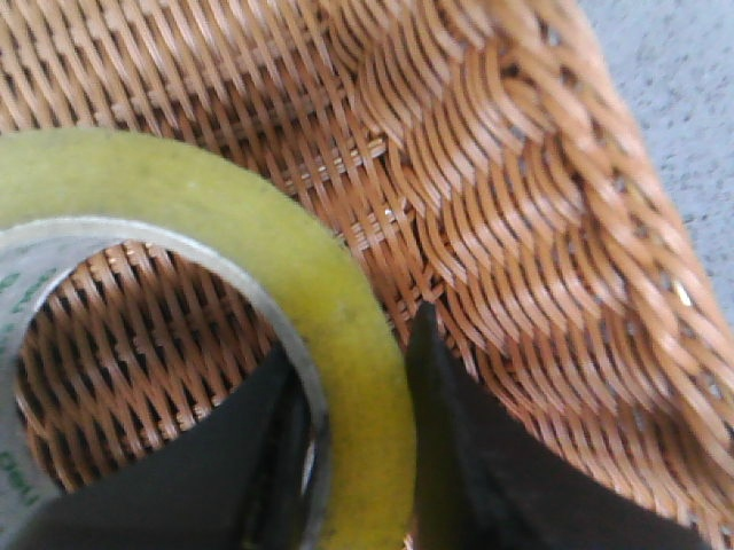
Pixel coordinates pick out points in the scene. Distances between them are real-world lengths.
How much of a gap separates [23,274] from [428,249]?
3.89 inches

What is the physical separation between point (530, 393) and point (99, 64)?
0.152 metres

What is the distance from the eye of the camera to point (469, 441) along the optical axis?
0.078m

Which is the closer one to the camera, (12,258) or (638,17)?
(12,258)

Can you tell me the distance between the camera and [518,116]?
0.115 m

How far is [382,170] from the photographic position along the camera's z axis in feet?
0.530

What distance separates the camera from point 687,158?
17.8 centimetres

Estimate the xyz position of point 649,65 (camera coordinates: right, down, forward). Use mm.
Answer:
(89, -58, 180)

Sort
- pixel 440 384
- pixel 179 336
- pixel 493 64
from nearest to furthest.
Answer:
pixel 440 384 → pixel 493 64 → pixel 179 336

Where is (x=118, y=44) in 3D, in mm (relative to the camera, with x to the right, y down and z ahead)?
(-73, -60, 167)

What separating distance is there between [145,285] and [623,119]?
13.0 cm

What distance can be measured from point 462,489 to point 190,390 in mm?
107

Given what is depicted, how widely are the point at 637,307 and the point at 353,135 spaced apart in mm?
89

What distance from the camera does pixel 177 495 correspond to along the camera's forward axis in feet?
0.204

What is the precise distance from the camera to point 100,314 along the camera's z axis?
16.1cm

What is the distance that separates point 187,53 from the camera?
16.6 cm

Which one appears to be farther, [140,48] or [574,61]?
[140,48]

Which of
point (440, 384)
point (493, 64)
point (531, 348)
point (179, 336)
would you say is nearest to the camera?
point (440, 384)

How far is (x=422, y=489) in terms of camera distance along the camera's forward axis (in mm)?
101

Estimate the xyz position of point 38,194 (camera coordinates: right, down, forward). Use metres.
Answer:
(-0.054, -0.009, 0.093)

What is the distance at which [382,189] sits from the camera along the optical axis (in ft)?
0.530

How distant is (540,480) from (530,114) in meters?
0.071
